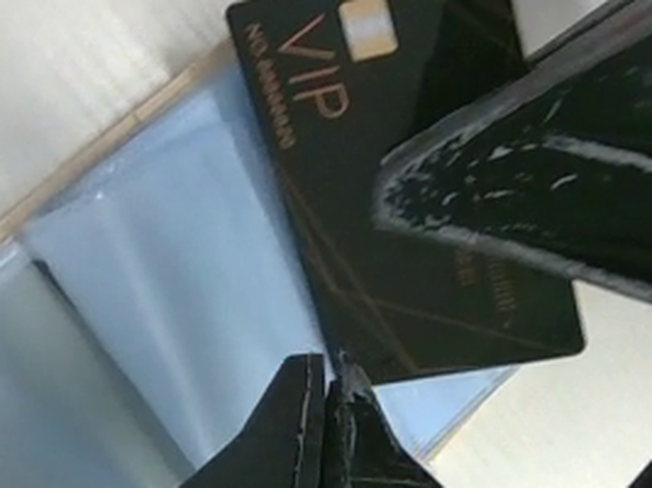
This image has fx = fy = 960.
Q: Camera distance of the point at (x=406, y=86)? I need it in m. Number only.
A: 0.183
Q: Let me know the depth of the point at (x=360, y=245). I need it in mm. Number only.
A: 196
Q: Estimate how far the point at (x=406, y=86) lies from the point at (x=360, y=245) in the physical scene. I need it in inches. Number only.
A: 1.3
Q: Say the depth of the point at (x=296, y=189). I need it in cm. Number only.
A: 19.5
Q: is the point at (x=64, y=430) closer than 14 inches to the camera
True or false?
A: True.
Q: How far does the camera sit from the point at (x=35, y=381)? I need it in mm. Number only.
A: 185
